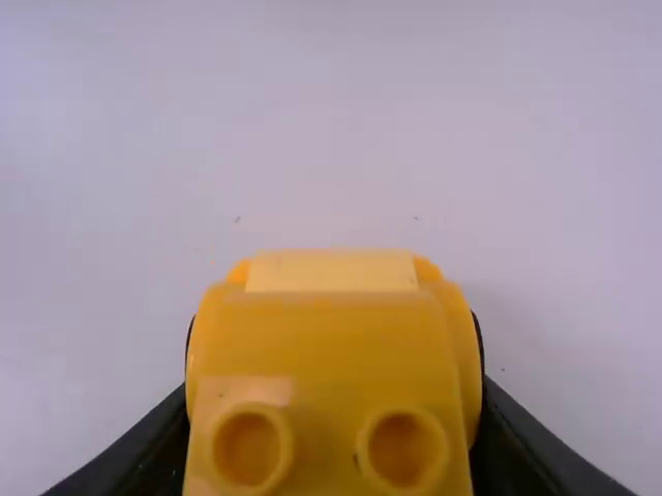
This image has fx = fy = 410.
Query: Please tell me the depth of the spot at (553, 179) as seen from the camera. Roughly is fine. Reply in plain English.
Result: Depth: 127 mm.
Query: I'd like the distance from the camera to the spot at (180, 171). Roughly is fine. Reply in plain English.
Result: Roughly 133 mm from the viewpoint.
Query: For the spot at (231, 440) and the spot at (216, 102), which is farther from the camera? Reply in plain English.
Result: The spot at (216, 102), it's more distant.
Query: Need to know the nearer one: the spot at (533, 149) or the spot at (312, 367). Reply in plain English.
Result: The spot at (312, 367), I think.
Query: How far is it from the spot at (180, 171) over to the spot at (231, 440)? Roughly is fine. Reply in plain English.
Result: I'd say 97 mm.
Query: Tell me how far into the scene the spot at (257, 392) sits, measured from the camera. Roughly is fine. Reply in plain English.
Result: Depth: 64 mm.
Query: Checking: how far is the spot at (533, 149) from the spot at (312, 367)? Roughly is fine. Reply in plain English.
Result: approx 109 mm
